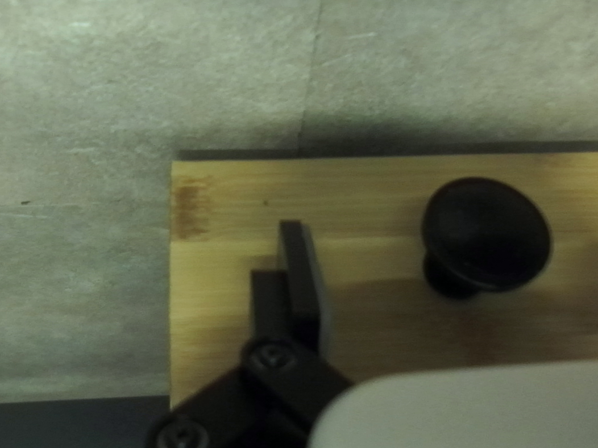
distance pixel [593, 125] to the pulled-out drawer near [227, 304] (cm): 12.8
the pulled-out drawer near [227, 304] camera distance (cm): 16.1
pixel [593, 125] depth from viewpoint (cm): 20.1
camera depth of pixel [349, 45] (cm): 15.7
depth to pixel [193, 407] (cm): 10.0
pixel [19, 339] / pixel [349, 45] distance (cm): 27.0
